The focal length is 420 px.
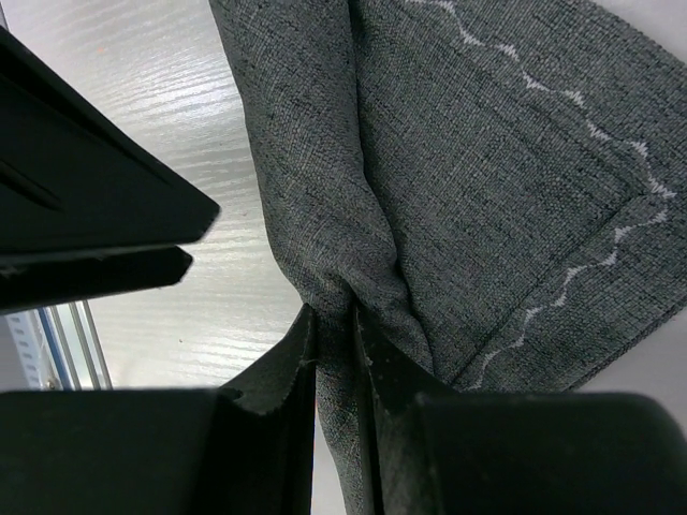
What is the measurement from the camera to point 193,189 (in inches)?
4.21

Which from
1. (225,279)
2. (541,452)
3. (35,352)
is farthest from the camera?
(35,352)

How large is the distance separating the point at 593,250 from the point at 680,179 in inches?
1.02

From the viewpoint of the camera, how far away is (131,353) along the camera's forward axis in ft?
0.878

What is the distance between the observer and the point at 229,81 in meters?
0.168

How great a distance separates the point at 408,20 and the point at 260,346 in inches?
5.86

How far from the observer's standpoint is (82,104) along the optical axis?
0.095 metres

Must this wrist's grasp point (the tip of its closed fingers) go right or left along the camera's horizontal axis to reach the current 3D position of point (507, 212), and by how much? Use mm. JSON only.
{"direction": "right", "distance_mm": 52}

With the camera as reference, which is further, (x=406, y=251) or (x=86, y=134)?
(x=406, y=251)

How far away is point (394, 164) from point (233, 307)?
11.0 centimetres

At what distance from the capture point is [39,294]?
5.01 inches

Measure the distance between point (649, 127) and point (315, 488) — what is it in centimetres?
20.1

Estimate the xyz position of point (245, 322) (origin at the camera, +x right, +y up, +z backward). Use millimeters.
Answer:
(-46, -31, -202)

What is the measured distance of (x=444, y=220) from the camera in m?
0.137

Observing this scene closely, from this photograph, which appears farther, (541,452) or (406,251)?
(406,251)

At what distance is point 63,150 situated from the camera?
93 mm

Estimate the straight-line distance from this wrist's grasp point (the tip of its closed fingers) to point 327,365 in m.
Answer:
0.017

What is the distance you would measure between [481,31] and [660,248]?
76mm

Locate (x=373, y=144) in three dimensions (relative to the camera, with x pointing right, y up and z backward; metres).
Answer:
(0.011, 0.039, -0.142)

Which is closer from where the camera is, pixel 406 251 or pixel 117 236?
pixel 117 236

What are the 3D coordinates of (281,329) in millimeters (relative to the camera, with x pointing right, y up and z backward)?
(-27, -32, -190)

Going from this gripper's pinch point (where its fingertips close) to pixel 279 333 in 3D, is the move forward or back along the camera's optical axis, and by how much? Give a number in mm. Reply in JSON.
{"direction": "forward", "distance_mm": 43}

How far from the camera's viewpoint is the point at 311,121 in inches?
5.16

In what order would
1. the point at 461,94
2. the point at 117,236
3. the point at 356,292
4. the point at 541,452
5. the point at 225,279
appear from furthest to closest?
the point at 225,279, the point at 356,292, the point at 461,94, the point at 117,236, the point at 541,452

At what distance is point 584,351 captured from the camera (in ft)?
0.407

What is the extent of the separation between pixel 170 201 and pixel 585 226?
0.112 meters

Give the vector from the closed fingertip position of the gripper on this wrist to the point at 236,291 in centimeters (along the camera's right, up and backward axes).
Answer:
(-4.8, 0.5, -5.1)
